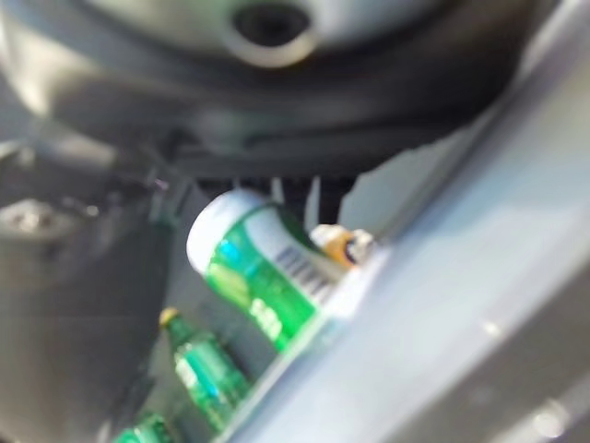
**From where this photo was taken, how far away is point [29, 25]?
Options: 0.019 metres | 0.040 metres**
0.040 metres

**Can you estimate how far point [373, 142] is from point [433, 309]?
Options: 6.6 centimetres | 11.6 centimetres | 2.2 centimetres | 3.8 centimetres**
3.8 centimetres

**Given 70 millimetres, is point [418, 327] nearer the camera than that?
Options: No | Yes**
Yes

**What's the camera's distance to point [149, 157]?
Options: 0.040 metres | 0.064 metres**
0.064 metres

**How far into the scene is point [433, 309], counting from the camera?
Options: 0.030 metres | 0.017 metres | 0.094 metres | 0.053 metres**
0.053 metres

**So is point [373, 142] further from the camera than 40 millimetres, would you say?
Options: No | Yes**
Yes

